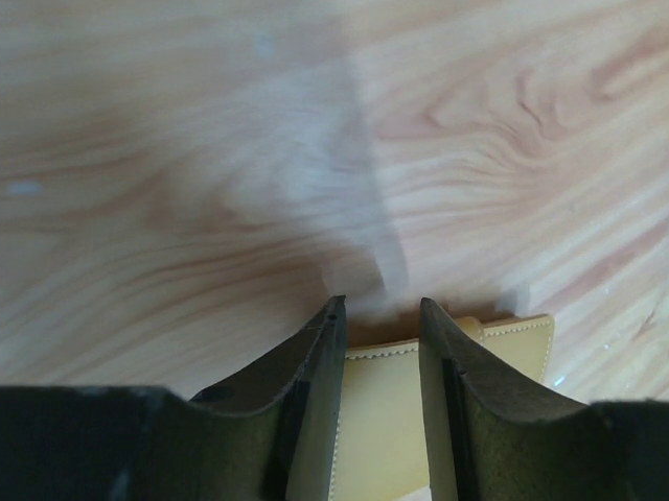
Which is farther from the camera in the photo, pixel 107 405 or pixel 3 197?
pixel 3 197

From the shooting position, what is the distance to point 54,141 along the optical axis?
0.109 metres

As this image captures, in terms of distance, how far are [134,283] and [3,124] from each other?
1.78 inches

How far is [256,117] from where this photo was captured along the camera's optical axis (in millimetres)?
125

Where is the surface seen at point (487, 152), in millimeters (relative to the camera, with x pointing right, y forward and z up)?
(56, 160, 36)

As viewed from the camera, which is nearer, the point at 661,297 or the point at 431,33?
the point at 431,33

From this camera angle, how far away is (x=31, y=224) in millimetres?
113

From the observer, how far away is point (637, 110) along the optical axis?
0.615ft

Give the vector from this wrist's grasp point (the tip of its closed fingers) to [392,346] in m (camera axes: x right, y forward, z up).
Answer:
(0.005, 0.011, -0.015)

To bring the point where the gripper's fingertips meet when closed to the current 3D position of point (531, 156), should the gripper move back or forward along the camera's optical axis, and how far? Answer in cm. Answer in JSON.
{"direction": "forward", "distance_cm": 2.2}

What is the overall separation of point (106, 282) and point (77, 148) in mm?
34

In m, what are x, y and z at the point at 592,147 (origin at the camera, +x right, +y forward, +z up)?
(0.111, 0.183, 0.044)

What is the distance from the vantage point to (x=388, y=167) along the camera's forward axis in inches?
5.74

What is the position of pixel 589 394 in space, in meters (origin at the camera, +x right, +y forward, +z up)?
(0.151, 0.251, -0.086)

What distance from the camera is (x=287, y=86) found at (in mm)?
125

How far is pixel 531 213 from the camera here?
0.180 meters

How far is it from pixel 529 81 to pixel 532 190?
1.68 inches

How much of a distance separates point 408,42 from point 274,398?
0.111m

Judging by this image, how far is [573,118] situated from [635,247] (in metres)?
0.095

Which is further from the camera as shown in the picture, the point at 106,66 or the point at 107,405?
the point at 106,66

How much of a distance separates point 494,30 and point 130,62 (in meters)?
0.110

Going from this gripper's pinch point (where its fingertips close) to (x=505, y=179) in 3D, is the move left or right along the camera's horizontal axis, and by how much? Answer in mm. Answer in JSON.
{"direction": "right", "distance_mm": 50}

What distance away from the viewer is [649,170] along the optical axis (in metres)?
0.206

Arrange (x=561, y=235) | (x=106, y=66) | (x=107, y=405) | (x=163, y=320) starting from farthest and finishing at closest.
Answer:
1. (x=561, y=235)
2. (x=163, y=320)
3. (x=106, y=66)
4. (x=107, y=405)

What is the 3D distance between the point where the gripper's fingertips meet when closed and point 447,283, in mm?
39

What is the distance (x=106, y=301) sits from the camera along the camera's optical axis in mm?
124

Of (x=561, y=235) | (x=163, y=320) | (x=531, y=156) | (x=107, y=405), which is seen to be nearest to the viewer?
(x=107, y=405)
